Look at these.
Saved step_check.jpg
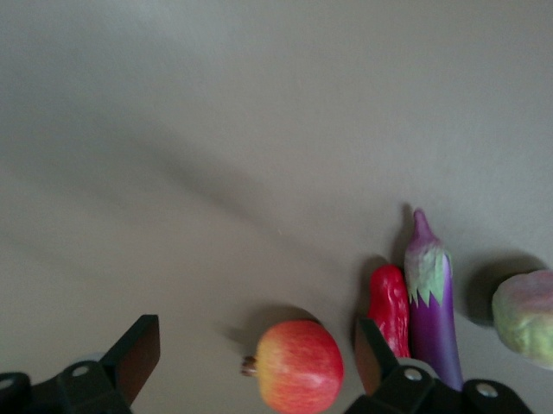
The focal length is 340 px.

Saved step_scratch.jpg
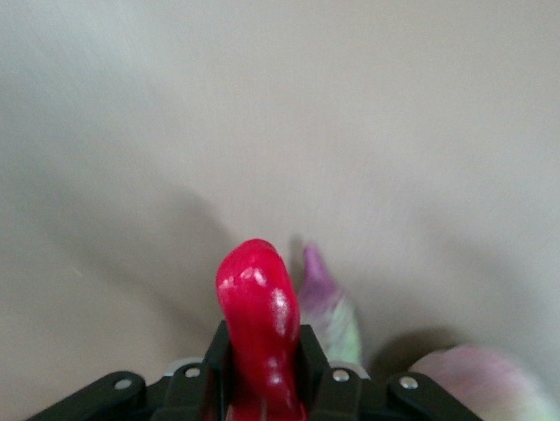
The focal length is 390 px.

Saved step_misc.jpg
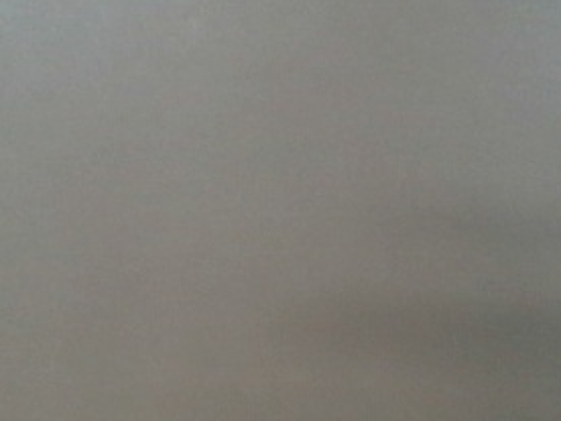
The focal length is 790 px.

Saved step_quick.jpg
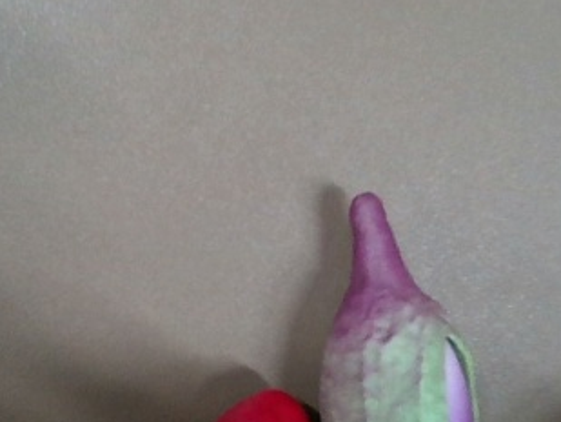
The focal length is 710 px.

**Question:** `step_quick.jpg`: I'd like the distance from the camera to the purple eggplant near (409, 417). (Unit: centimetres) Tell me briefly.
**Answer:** It's 15.4cm away.

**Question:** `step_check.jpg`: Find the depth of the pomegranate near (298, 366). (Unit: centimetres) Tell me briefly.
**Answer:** Its depth is about 26.3cm.

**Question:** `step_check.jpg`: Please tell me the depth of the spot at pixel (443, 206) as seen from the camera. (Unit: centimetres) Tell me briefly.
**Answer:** Roughly 28.5cm from the viewpoint.

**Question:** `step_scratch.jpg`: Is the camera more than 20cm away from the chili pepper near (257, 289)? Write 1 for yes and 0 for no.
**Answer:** 0

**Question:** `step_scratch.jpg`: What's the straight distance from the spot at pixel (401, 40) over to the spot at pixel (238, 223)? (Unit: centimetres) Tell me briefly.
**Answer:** Just about 13.6cm.

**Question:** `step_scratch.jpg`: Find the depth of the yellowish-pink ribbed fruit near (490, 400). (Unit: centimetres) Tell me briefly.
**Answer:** The yellowish-pink ribbed fruit near (490, 400) sits about 17.7cm away.

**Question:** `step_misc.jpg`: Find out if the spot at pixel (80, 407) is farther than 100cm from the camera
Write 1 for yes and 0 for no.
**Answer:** 0

